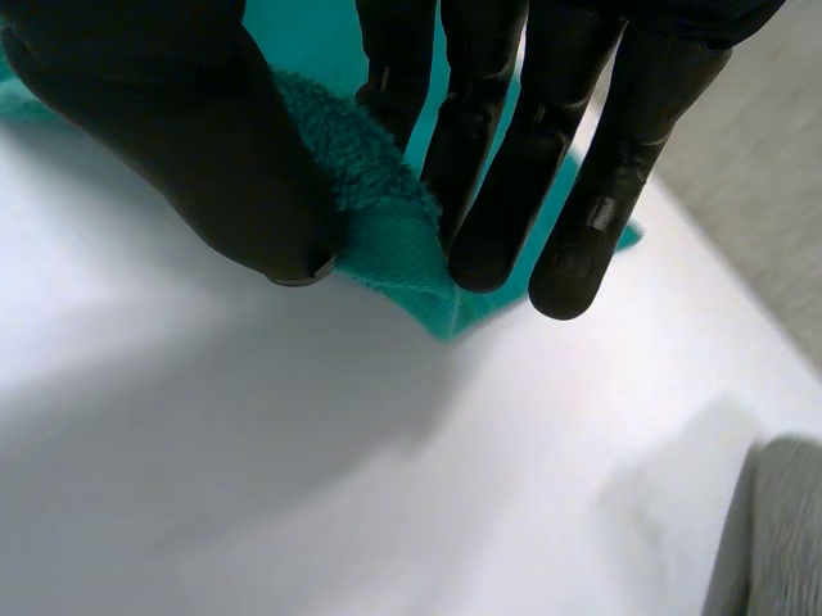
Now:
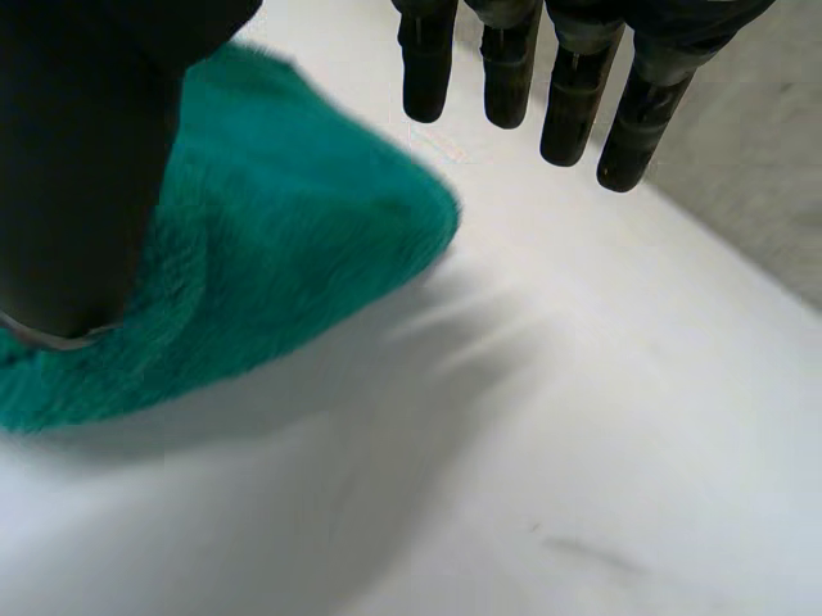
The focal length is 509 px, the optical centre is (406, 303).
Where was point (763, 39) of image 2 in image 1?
out of view
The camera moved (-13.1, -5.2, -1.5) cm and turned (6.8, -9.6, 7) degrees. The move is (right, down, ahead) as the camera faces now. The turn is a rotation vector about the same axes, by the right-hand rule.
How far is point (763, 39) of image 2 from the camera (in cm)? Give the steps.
Same point in image 1: out of view, so can't triangulate
Depth by eye ≈ 51.0 cm
